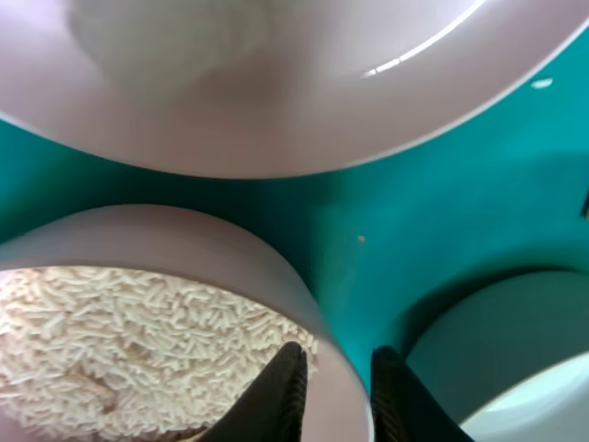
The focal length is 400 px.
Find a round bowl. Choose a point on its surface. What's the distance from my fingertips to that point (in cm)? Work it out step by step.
Where the fingertips would meet: pixel (335, 363), depth ≈ 9.5 cm
Round bowl: pixel (372, 73), depth ≈ 9.4 cm
Forward = object depth - fingertip depth = 9.4 - 9.5 = -0.1 cm
Right of the fingertips ≈ 0.9 cm
Down from the fingertips ≈ -6.9 cm
Total distance = √(forward² + right² + down²) = √((-0.1)² + 0.9² + (-6.9)²) = 7.0 cm
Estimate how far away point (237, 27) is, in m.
0.088
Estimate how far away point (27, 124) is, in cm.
8.1
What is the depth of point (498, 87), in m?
0.088
